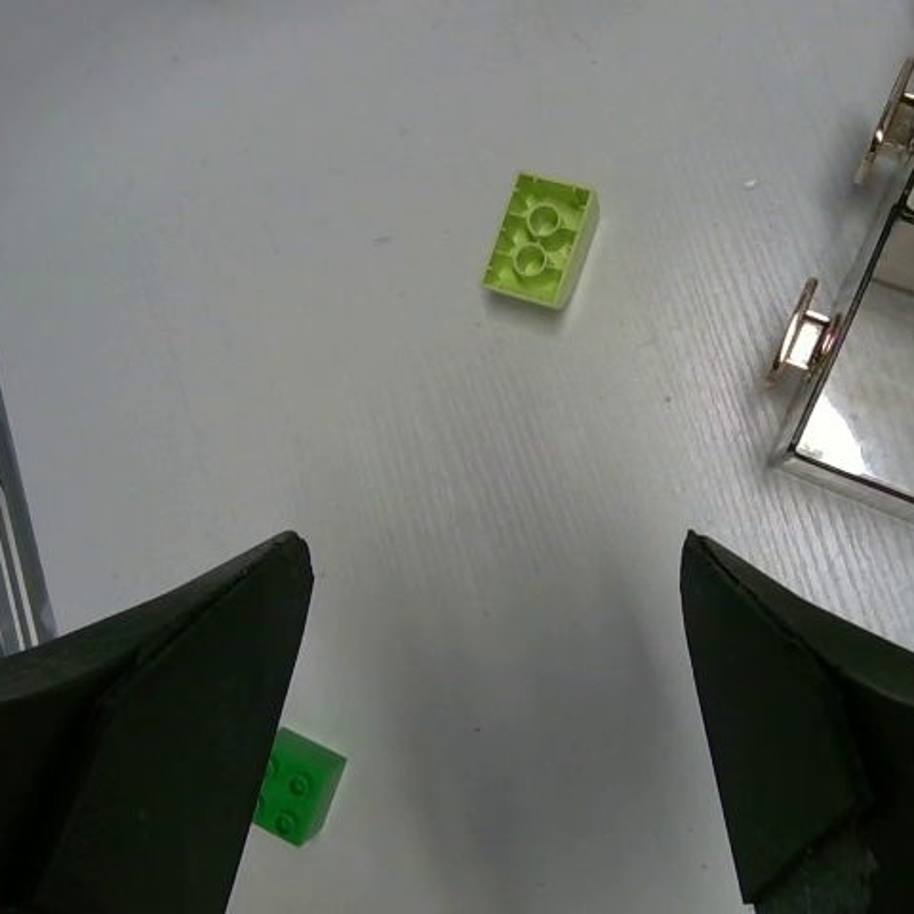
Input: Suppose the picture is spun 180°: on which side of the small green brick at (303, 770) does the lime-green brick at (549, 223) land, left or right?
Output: Left.
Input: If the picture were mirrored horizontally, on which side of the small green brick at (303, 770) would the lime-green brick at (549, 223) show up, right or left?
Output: Left.
